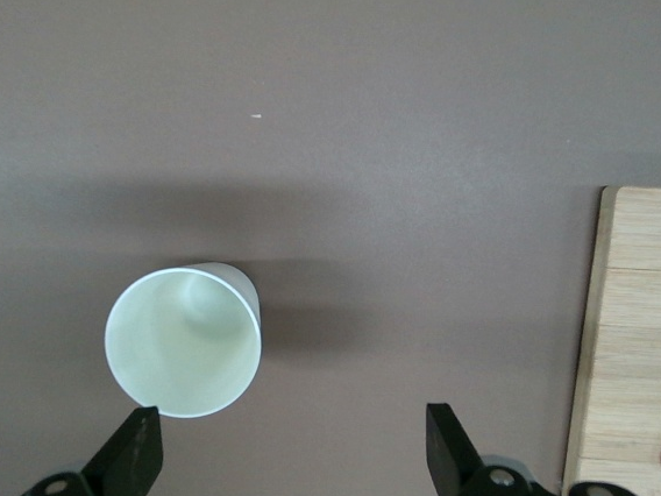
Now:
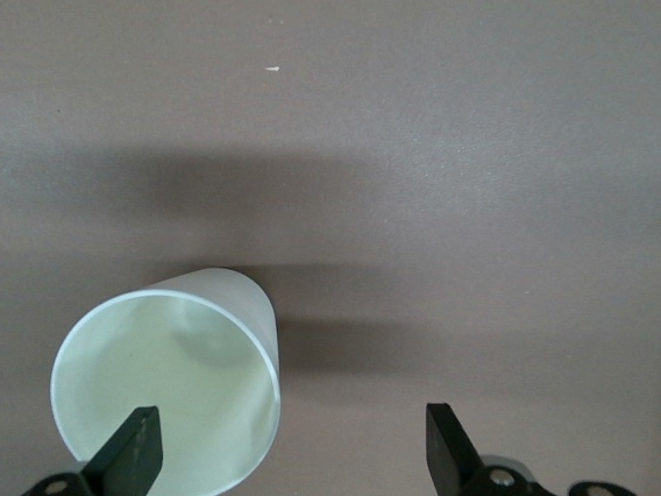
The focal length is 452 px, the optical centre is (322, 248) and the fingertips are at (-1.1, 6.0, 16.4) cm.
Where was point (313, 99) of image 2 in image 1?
[286, 138]
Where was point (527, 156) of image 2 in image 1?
[443, 179]
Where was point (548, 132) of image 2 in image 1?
[458, 161]
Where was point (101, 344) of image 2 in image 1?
[135, 313]
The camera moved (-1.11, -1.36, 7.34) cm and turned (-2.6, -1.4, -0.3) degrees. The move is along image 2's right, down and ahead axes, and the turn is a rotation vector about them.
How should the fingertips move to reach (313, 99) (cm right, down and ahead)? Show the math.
In image 1: (286, 138)
Lens distortion: small
With the camera's turn undone = (286, 138) rotated by (2.6, 1.4, 0.3) degrees = (297, 116)
Parallax in y = 116 - 99 = 17 px
Pixels from centre = 116 - 248 = -132 px
Depth = (focal length × move down - pixels from centre × move ahead) / parallax = (452 × (-1.36) - (-132) × 7.34) / 17 = (-614.72 - (-968.88)) / 17 = 354.16 / 17 = 20.8 cm
Right of the camera = (x - centre x) × depth / focal length = (313 - 322) × 20.8 / 452 = -0.4 cm
Down from the camera = (y - centre y) × depth / focal length = (99 - 248) × 20.8 / 452 = -6.9 cm
Offset = (right, down, depth) - fingertips = (-0.4, -6.9, 20.8) - (-1.1, 6.0, 16.4) = (0.7, -12.9, 4.4) cm
Is that point where the fingertips would close? no
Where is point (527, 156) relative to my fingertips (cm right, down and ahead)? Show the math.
In image 1: (443, 179)
Lens distortion: small
With the camera's turn undone = (443, 179) rotated by (2.6, 1.4, 0.3) degrees = (456, 158)
Parallax in x = 456 - 527 = -71 px
Pixels from centre = 456 - 322 = 134 px
Depth = (focal length × move right - pixels from centre × move ahead) / parallax = (452 × (-1.11) - 134 × 7.34) / (-71) = (-501.72 - 983.56) / (-71) = -1485.28 / (-71) = 20.9 cm
Right of the camera = (x - centre x) × depth / focal length = (527 - 322) × 20.9 / 452 = 9.5 cm
Down from the camera = (y - centre y) × depth / focal length = (156 - 248) × 20.9 / 452 = -4.3 cm
Offset = (right, down, depth) - fingertips = (9.5, -4.3, 20.9) - (-1.1, 6.0, 16.4) = (10.6, -10.3, 4.5) cm
Is that point where the fingertips would close? no
